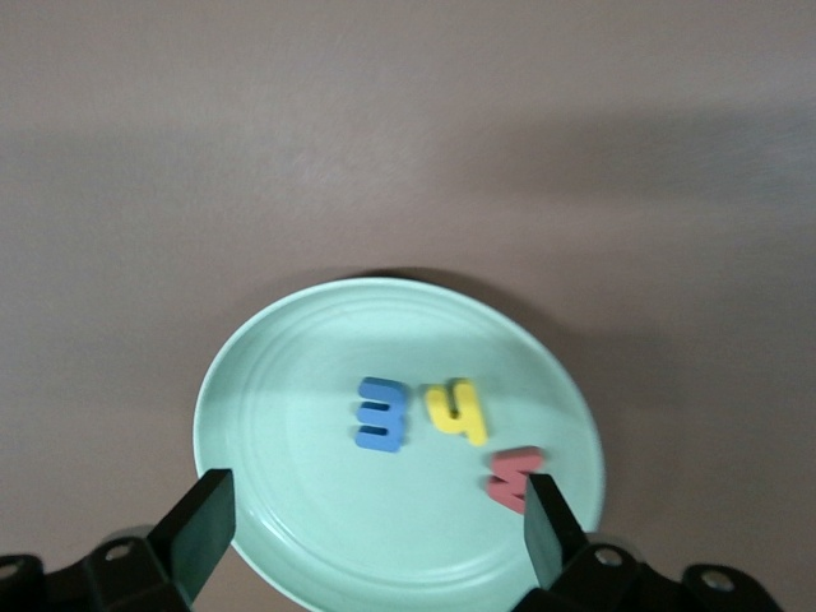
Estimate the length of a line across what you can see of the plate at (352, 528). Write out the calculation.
True size ≈ 19.5 cm
Opposite edges: (194, 444), (598, 444)
Apparent size = 598 - 194 = 404 px
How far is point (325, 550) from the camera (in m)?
0.278
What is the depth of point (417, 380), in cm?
24.4
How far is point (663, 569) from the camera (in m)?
0.260
